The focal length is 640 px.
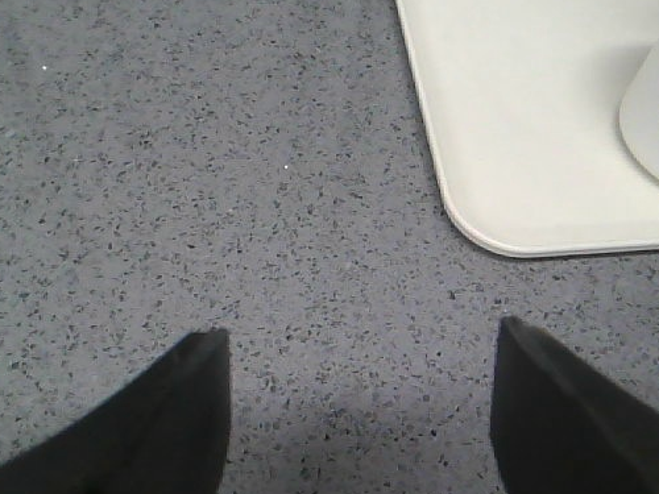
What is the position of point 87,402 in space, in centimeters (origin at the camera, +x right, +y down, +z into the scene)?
(-8.9, 5.7, 24.9)

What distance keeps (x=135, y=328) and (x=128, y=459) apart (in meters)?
0.19

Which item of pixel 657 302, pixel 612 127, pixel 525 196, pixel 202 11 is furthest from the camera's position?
pixel 202 11

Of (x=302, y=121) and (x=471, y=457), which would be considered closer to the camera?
(x=471, y=457)

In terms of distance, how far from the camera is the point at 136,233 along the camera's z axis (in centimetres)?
28.6

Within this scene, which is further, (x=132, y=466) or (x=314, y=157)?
(x=314, y=157)

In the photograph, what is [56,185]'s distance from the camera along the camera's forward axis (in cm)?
29.7

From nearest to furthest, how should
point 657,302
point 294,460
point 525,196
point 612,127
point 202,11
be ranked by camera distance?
1. point 294,460
2. point 657,302
3. point 525,196
4. point 612,127
5. point 202,11

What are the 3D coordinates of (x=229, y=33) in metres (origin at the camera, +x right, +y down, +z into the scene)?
(-0.055, -0.117, 0.355)

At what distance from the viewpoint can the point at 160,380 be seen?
0.319ft

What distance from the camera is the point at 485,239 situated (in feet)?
0.94

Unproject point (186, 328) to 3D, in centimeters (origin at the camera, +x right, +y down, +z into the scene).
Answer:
(-5.7, 3.3, 26.6)

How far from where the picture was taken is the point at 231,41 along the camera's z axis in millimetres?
352

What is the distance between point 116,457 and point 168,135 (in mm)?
256

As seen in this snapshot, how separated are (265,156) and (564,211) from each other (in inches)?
5.78

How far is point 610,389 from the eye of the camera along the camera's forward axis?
90 mm

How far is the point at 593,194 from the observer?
0.31 m

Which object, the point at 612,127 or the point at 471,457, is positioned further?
the point at 612,127

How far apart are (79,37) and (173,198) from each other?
117mm

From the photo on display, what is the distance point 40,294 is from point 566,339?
21.8 centimetres

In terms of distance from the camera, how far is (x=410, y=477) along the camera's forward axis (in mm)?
242

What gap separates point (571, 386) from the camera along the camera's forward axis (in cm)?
9.0

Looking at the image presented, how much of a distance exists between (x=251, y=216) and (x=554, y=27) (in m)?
0.22
